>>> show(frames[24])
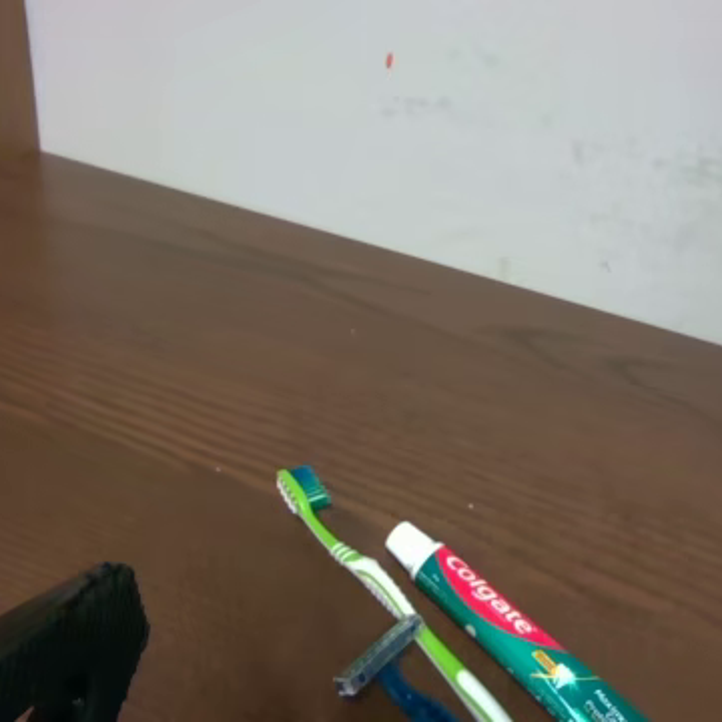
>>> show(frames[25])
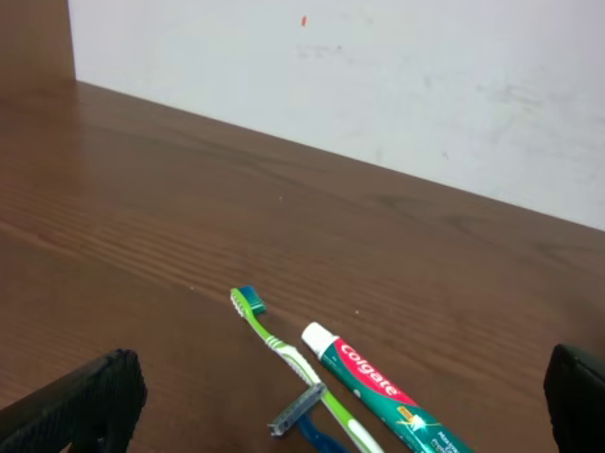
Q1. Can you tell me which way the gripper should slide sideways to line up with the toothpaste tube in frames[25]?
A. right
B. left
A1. A

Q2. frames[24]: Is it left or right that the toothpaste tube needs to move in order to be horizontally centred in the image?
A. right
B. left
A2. B

